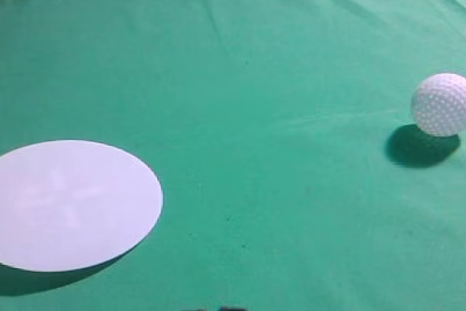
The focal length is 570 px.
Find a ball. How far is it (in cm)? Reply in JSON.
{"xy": [444, 106], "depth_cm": 33.6}
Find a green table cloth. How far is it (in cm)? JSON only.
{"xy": [398, 263], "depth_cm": 27.8}
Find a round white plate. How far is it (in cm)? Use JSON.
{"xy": [59, 205], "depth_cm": 32.2}
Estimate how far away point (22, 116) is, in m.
0.406
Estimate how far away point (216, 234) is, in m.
0.301
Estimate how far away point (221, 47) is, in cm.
46.6
